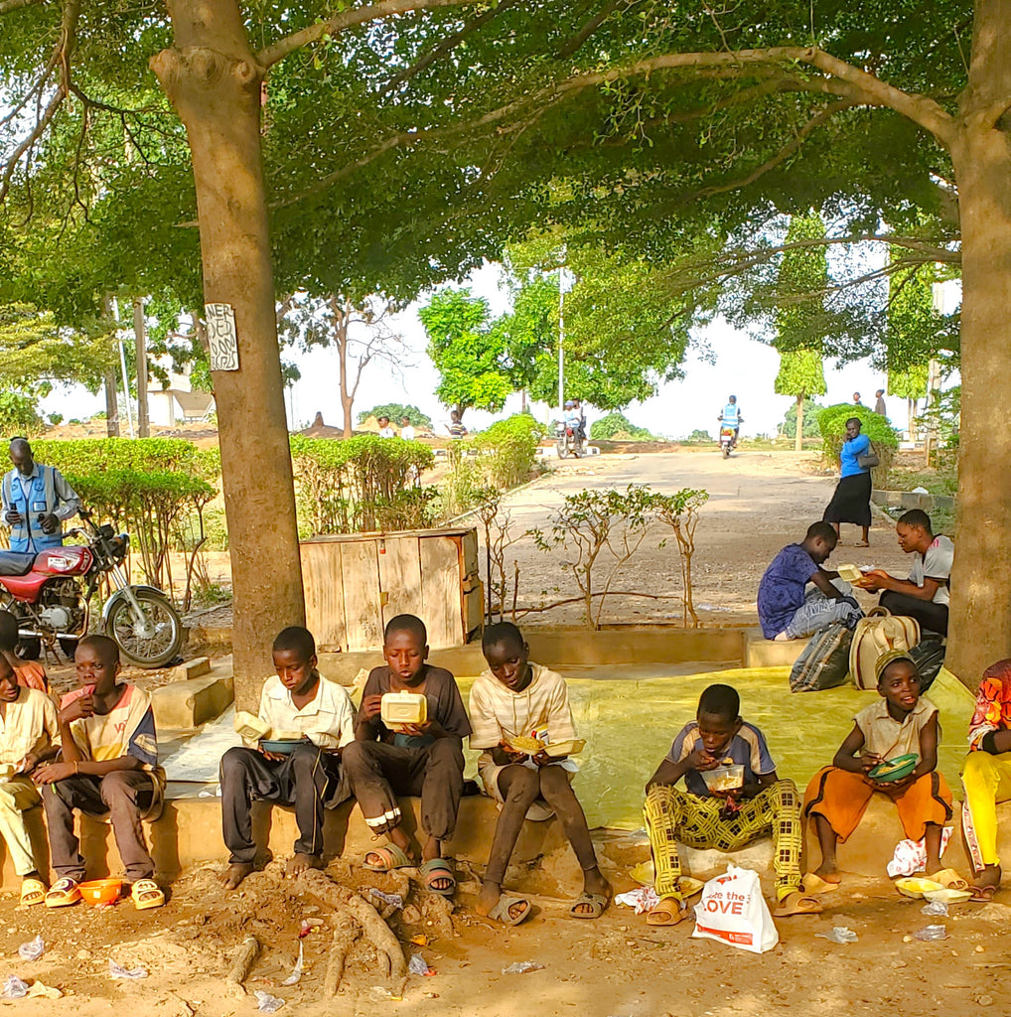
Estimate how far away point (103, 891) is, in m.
4.60
